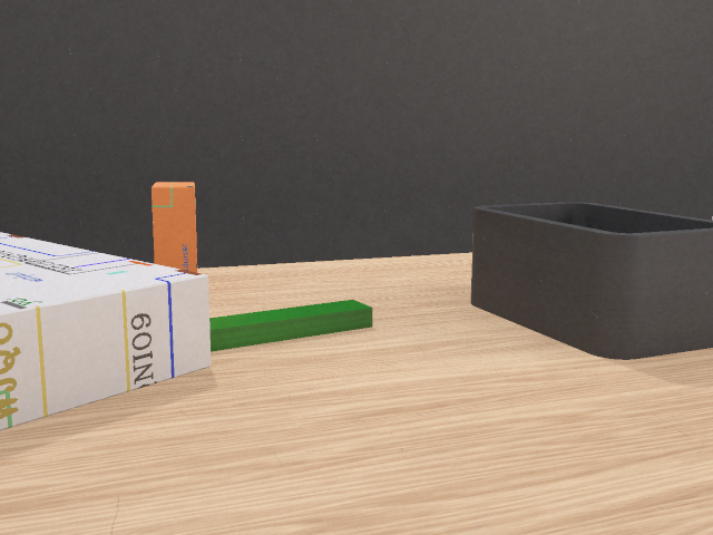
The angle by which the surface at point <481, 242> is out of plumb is 0°.
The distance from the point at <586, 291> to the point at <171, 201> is 0.294 metres.
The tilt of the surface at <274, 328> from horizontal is 90°.
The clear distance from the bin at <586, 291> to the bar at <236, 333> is 0.086 metres.
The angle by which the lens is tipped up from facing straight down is 79°.
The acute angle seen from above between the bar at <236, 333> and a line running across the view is 31°.
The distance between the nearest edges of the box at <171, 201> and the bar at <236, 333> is 0.125 metres.
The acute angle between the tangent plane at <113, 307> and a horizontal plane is 90°.
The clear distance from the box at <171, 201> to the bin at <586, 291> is 0.198 metres.
